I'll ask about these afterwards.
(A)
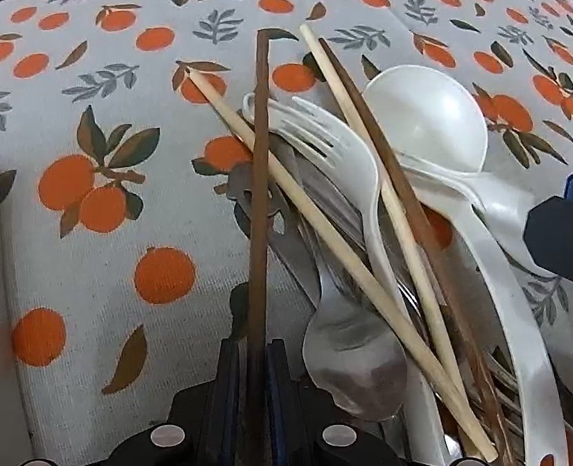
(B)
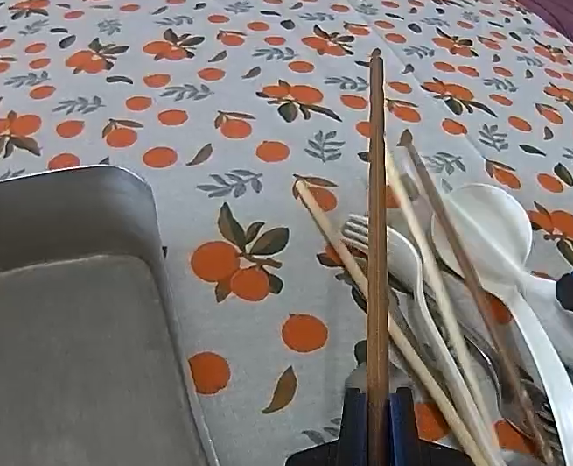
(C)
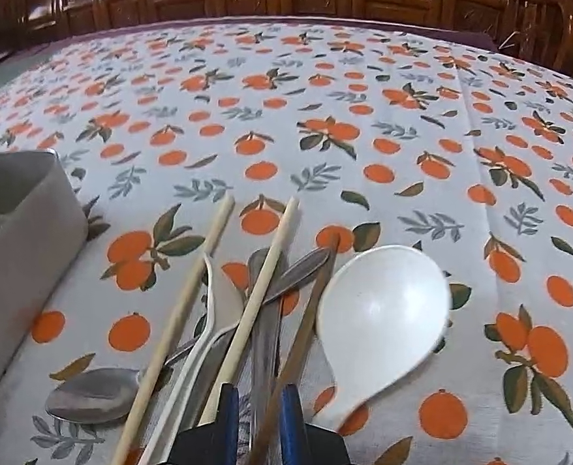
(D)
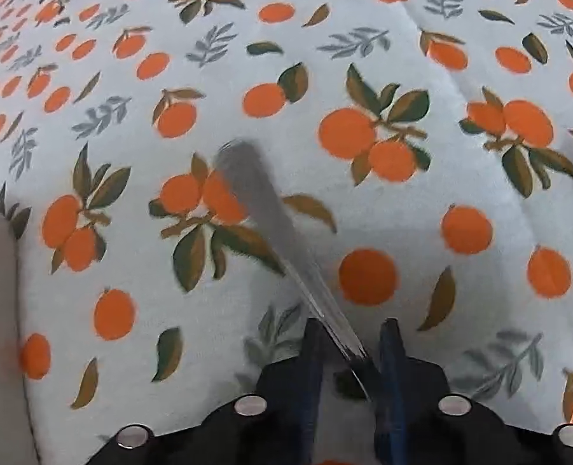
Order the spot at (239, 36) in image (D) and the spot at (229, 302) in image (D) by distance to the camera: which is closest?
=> the spot at (229, 302) in image (D)
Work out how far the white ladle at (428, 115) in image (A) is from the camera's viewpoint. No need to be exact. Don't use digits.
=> seventeen centimetres
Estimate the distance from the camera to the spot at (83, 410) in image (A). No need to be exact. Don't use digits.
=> eleven centimetres
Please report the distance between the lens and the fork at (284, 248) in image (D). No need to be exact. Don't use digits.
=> fourteen centimetres
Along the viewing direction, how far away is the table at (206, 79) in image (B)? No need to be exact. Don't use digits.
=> forty centimetres
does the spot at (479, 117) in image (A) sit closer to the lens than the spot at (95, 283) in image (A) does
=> no
